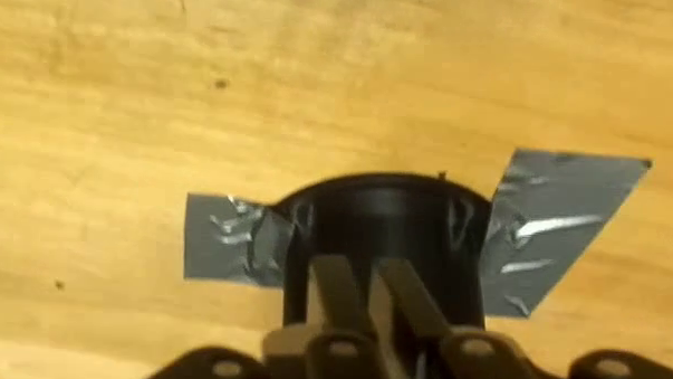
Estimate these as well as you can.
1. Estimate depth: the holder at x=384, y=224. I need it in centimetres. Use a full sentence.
The camera is separated from the holder at x=384, y=224 by 31.7 cm.
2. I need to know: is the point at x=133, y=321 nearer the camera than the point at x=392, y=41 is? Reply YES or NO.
NO.
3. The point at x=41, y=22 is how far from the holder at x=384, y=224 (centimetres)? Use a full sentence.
The actual distance between the holder at x=384, y=224 and the point at x=41, y=22 is close to 14.5 cm.
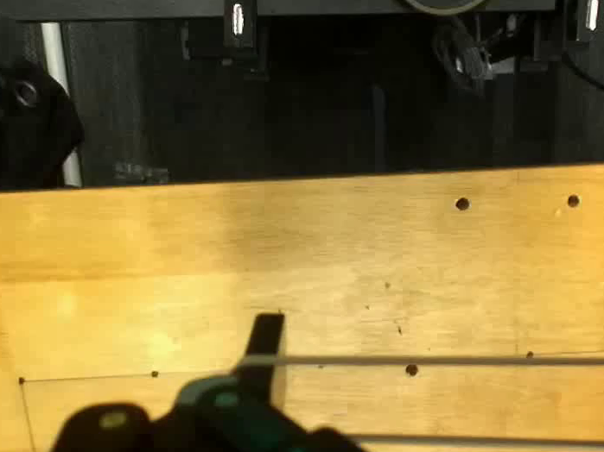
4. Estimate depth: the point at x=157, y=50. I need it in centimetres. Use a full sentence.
The camera is separated from the point at x=157, y=50 by 123.3 cm.
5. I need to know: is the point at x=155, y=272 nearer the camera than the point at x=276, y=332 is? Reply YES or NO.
NO.
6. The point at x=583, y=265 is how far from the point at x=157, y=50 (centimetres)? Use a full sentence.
The actual distance between the point at x=157, y=50 and the point at x=583, y=265 is close to 98.1 cm.
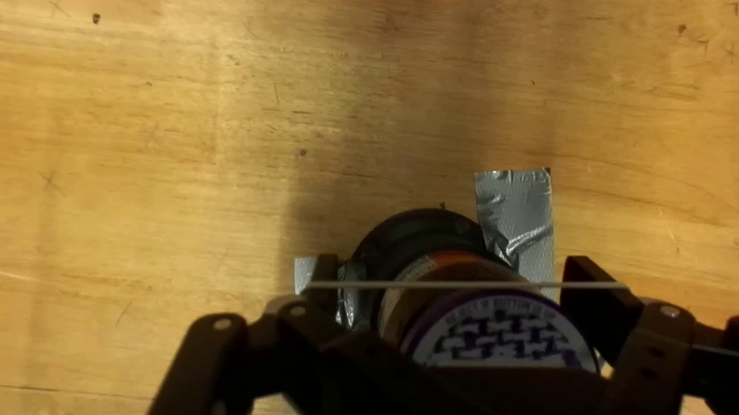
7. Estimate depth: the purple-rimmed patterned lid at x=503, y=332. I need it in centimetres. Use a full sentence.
The camera is separated from the purple-rimmed patterned lid at x=503, y=332 by 13.8 cm.
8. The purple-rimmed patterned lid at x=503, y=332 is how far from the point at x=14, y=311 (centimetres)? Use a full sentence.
The actual distance between the point at x=14, y=311 and the purple-rimmed patterned lid at x=503, y=332 is close to 28.6 cm.
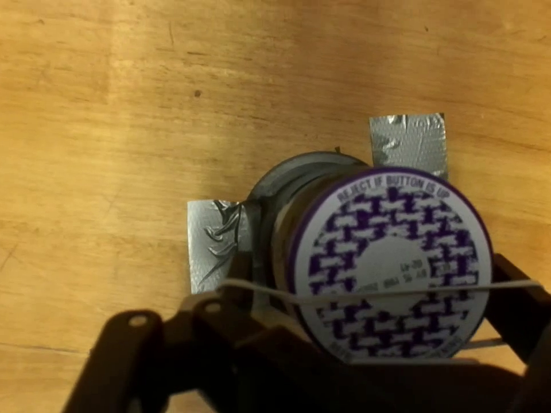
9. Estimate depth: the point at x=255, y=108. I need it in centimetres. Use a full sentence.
The camera is separated from the point at x=255, y=108 by 26.0 cm.
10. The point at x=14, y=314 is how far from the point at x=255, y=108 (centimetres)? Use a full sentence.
The actual distance between the point at x=255, y=108 and the point at x=14, y=314 is close to 18.9 cm.
